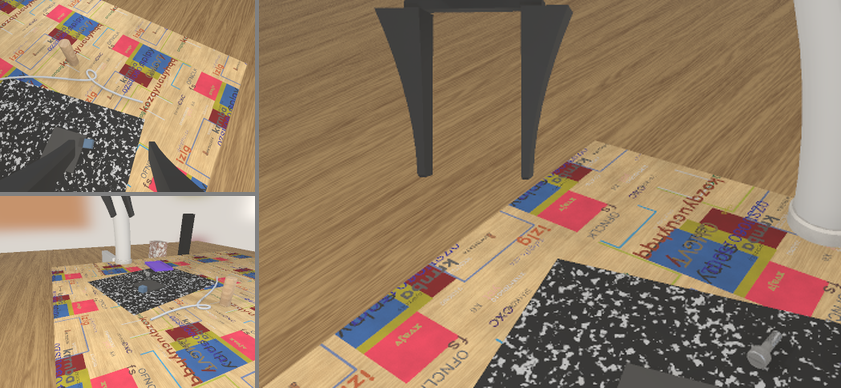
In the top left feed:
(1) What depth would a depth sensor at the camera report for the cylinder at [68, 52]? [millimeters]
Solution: ~380 mm
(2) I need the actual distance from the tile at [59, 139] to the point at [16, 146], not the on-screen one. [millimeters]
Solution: ~102 mm
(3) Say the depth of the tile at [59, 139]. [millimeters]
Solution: ~351 mm
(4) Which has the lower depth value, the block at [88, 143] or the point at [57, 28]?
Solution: the block at [88, 143]
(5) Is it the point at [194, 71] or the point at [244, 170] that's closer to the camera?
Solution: the point at [194, 71]
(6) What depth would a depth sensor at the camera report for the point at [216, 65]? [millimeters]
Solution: ~447 mm
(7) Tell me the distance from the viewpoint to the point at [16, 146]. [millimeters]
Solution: ~347 mm
